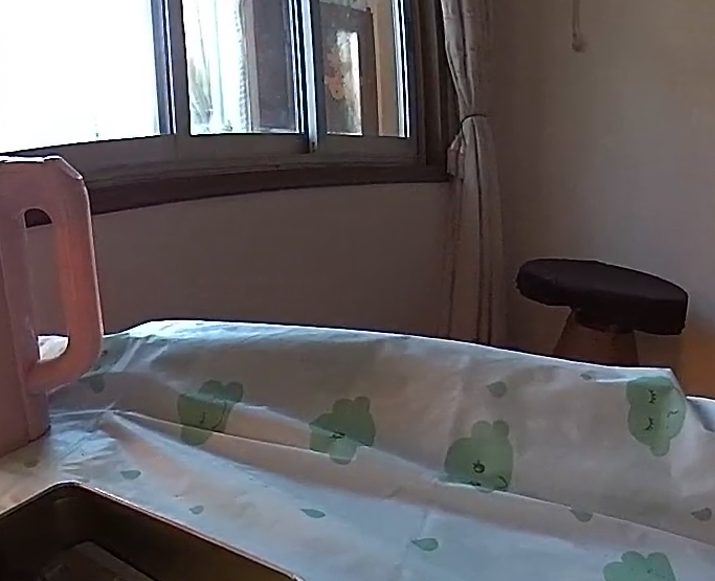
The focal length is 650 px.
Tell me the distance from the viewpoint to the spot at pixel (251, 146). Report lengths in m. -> 1.72
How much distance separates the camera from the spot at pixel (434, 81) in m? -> 2.34
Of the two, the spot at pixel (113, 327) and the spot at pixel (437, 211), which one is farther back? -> spot at pixel (437, 211)
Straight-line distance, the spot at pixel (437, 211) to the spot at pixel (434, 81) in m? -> 0.50
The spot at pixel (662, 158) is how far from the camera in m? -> 2.24
